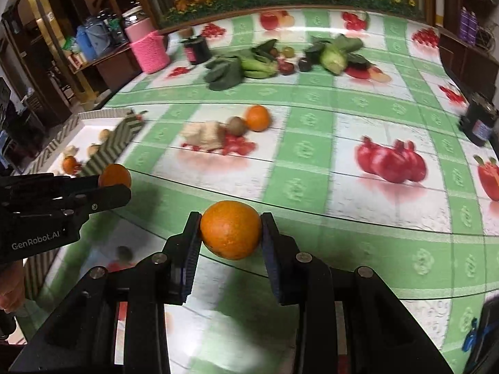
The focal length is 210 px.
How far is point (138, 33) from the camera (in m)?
0.41
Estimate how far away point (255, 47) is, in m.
0.33
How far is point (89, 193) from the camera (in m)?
0.13
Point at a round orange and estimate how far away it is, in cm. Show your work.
Pixel: (257, 115)
Endpoints: (252, 105), (263, 130)
Apparent size = sqrt((263 - 252)^2 + (130 - 105)^2) = 27 px
True size ≈ 3.0 cm
Distance from the camera = focal length * true size / apparent size = 210 * 3.0 / 27 = 23.3 cm
